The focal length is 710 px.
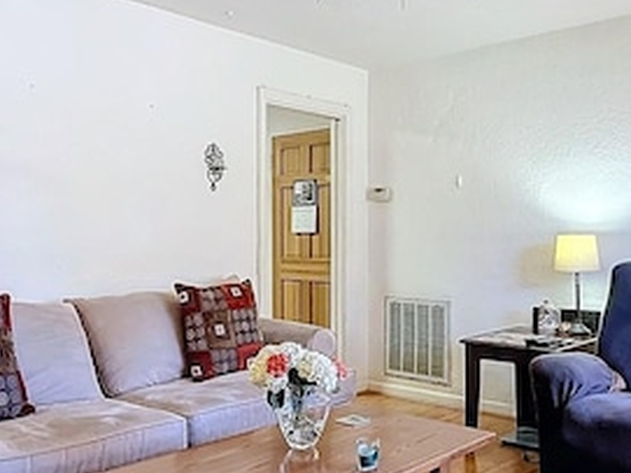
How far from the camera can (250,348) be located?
3.68 metres

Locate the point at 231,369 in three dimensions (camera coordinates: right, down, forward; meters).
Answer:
(-0.41, 0.68, 3.58)

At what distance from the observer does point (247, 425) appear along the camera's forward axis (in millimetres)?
3091

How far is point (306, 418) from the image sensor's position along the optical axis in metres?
2.20

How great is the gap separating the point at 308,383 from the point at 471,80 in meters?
3.18

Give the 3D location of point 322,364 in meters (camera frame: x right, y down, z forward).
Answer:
(0.03, 0.40, 2.17)

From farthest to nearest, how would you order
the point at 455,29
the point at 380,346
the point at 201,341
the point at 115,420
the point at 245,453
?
1. the point at 380,346
2. the point at 455,29
3. the point at 201,341
4. the point at 115,420
5. the point at 245,453

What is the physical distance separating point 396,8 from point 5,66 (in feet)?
6.44

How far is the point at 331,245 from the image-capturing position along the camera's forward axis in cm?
537

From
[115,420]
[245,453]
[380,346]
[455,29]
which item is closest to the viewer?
[245,453]

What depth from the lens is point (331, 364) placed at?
2.19m

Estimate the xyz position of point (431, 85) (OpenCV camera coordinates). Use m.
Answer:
(0.82, -1.02, 5.01)

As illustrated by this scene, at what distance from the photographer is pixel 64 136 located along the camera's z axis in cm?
371

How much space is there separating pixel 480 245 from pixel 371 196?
1002 mm

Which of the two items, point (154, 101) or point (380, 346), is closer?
point (154, 101)

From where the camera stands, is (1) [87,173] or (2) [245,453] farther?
(1) [87,173]

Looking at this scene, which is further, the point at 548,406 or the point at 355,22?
the point at 355,22

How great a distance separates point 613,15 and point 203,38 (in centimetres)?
232

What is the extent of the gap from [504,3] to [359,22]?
0.82m

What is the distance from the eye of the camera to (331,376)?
2.17 m

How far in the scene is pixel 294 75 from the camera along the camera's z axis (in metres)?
4.86

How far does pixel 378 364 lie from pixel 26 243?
273 cm

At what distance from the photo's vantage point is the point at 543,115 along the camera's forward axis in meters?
4.38
